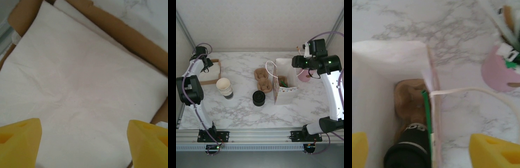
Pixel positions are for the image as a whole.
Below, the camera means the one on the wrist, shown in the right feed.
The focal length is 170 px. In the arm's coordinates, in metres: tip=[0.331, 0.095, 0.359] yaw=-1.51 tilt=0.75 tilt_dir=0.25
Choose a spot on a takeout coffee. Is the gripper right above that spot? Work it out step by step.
Takeout coffee: at (408, 156)
Spot straight below the gripper: (432, 135)
Offset right in the image ≈ -0.056 m
Offset up in the image ≈ -0.040 m
Image right, in the arm's axes = (cos(yaw), sin(yaw)) = (cos(-1.51), sin(-1.51)) = (0.061, -0.998)
Image up, in the arm's axes = (-sin(yaw), cos(yaw)) = (0.998, 0.061)
Move = offset right × image right + offset up × image up = -0.056 × (0.061, -0.998) + (-0.040) × (0.998, 0.061) = (-0.043, 0.053) m
Target = tip + move = (0.331, 0.095) + (-0.043, 0.053) = (0.288, 0.148) m
Length of the move = √((-0.043)² + 0.053²) = 0.068 m
Lined up (within 0.02 m)? 0.068 ≥ 0.02, so no
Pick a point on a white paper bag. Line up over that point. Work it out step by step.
White paper bag: at (369, 88)
Spot straight below the gripper: (432, 135)
Offset right in the image ≈ -0.113 m
Offset up in the image ≈ 0.072 m
Image right, in the arm's axes = (cos(yaw), sin(yaw)) = (cos(-1.51), sin(-1.51)) = (0.061, -0.998)
Image up, in the arm's axes = (-sin(yaw), cos(yaw)) = (0.998, 0.061)
Move = offset right × image right + offset up × image up = -0.113 × (0.061, -0.998) + 0.072 × (0.998, 0.061) = (0.065, 0.117) m
Target = tip + move = (0.331, 0.095) + (0.065, 0.117) = (0.396, 0.212) m
Length of the move = √(0.065² + 0.117²) = 0.134 m
Lined up before moving (within 0.02 m)? 0.134 ≥ 0.02, so no
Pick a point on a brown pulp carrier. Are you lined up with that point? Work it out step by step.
Brown pulp carrier: at (409, 96)
Spot straight below the gripper: (432, 135)
Offset right in the image ≈ -0.081 m
Offset up in the image ≈ 0.086 m
Image right, in the arm's axes = (cos(yaw), sin(yaw)) = (cos(-1.51), sin(-1.51)) = (0.061, -0.998)
Image up, in the arm's axes = (-sin(yaw), cos(yaw)) = (0.998, 0.061)
Move = offset right × image right + offset up × image up = -0.081 × (0.061, -0.998) + 0.086 × (0.998, 0.061) = (0.081, 0.086) m
Target = tip + move = (0.331, 0.095) + (0.081, 0.086) = (0.412, 0.181) m
Length of the move = √(0.081² + 0.086²) = 0.118 m
Lined up (within 0.02 m)? 0.118 ≥ 0.02, so no
